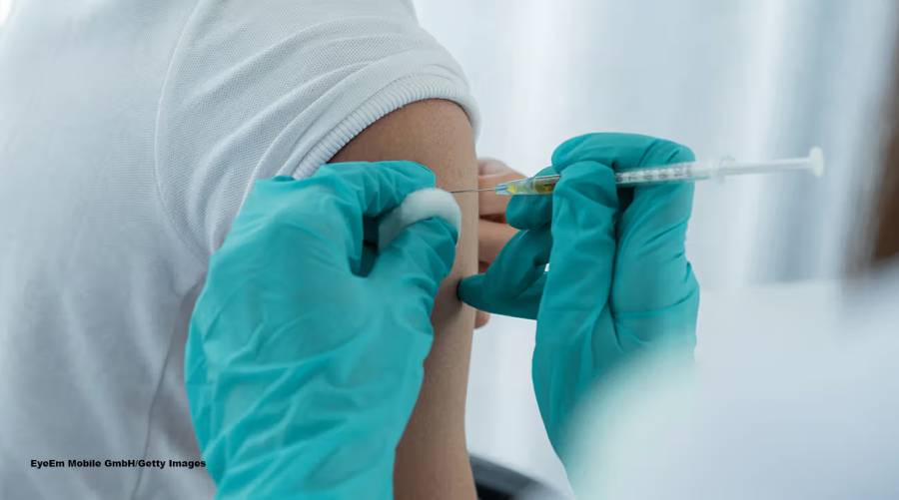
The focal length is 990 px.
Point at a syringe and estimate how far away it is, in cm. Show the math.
Position in the image: (671, 174)
Edge pixels: (449, 192), (821, 162)
Apparent size = √((821 − 449)² + (192 − 162)²) = 373 px
Actual size ≈ 13.9 cm
Depth = focal length × actual size ÷ apparent size = 990 × 13.9 ÷ 373 = 36.9 cm
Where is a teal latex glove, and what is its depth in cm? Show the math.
Position in the image: (596, 268)
Edge pixels: (557, 451), (635, 137)
Apparent size = √((635 − 557)² + (451 − 137)²) = 324 px
Actual size ≈ 12.7 cm
Depth = focal length × actual size ÷ apparent size = 990 × 12.7 ÷ 324 = 38.8 cm
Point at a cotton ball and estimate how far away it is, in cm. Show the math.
Position in the image: (419, 213)
Edge pixels: (378, 230), (454, 200)
Apparent size = √((454 − 378)² + (230 − 200)²) = 82 px
Actual size ≈ 3.1 cm
Depth = focal length × actual size ÷ apparent size = 990 × 3.1 ÷ 82 = 37.4 cm
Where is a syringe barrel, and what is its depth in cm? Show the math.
Position in the image: (666, 174)
Edge pixels: (615, 179), (716, 168)
Apparent size = √((716 − 615)² + (179 − 168)²) = 102 px
Actual size ≈ 3.8 cm
Depth = focal length × actual size ÷ apparent size = 990 × 3.8 ÷ 102 = 36.9 cm
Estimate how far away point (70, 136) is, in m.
0.389
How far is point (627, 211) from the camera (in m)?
0.392
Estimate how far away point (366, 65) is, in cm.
37.0
